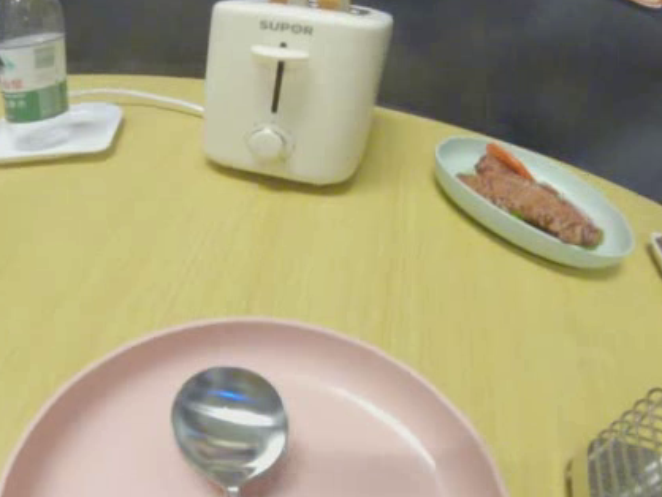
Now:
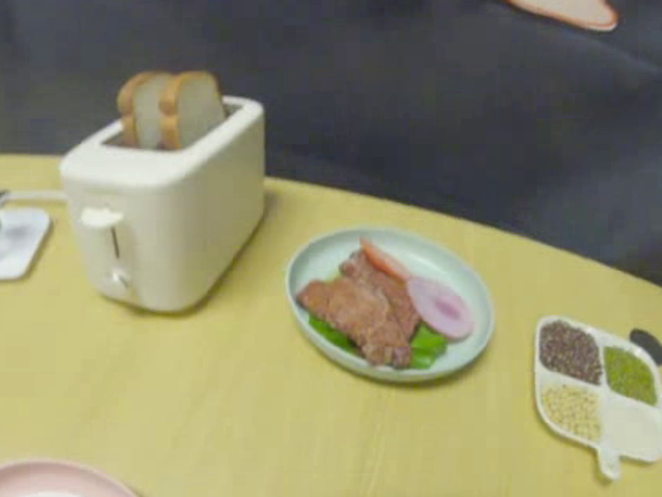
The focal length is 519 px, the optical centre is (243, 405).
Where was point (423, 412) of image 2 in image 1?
[601, 297]
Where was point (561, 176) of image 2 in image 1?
[620, 121]
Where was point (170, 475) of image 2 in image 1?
[393, 353]
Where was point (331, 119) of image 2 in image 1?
[409, 50]
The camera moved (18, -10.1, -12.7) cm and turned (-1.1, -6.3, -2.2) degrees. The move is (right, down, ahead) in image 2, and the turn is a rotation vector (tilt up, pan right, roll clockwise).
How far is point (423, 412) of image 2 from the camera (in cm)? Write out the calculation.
Same point in image 1: (601, 297)
Lens distortion: too large to triangulate
Depth by eye ≈ 43.7 cm
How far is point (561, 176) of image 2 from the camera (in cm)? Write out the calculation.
Same point in image 1: (620, 121)
Lens distortion: too large to triangulate
Depth by eye ≈ 53.0 cm
